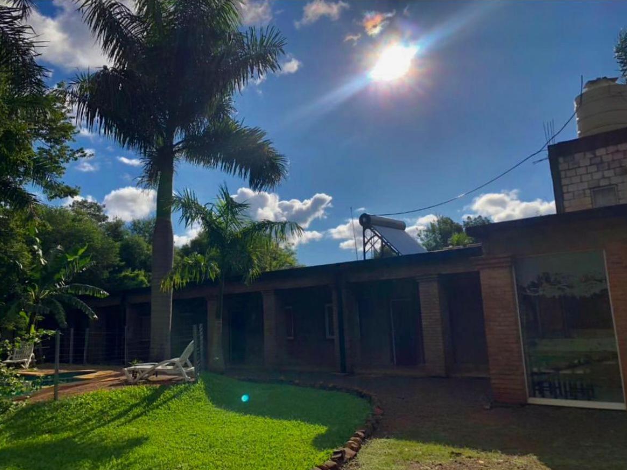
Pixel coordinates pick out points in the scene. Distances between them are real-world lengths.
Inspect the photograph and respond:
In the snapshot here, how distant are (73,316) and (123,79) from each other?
16091 millimetres

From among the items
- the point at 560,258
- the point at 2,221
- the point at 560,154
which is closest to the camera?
the point at 560,258

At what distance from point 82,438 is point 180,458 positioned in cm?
190

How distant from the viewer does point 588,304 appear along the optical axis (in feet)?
26.2

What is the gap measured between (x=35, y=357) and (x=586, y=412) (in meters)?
21.8

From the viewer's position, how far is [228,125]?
13340 mm

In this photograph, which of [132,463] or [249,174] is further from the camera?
[249,174]

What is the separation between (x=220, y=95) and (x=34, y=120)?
477 centimetres

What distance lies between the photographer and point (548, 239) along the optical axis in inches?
304

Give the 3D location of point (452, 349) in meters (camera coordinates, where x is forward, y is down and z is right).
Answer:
(12.35, 3.27, 3.98)

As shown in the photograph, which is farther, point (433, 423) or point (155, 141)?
point (155, 141)

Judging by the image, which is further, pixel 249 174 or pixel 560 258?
pixel 249 174

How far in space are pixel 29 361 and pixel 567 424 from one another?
1684 centimetres

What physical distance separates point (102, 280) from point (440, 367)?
66.4 ft

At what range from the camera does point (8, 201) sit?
11.2m

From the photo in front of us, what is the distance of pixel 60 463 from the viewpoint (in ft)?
17.2

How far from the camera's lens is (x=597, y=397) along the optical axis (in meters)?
7.27

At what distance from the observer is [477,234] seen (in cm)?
830

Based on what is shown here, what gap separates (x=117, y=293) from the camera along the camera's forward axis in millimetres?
19550

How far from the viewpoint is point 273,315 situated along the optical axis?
14.7 meters

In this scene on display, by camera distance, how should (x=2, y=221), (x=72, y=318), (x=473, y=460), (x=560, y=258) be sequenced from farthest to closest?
(x=72, y=318), (x=2, y=221), (x=560, y=258), (x=473, y=460)

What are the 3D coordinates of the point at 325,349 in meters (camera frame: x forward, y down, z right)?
(16.13, 4.27, 0.45)

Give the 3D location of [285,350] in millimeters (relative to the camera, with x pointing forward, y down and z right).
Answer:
(15364, 4120, -988)
